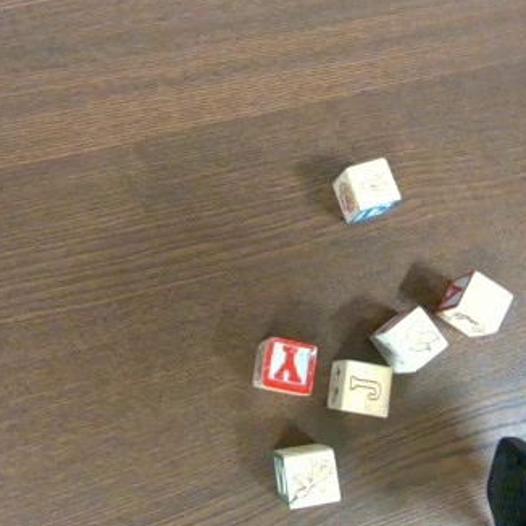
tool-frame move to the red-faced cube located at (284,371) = right 1.1 inches, down 4.4 inches, forward 7.3 inches
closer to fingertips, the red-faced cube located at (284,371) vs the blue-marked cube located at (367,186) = the red-faced cube
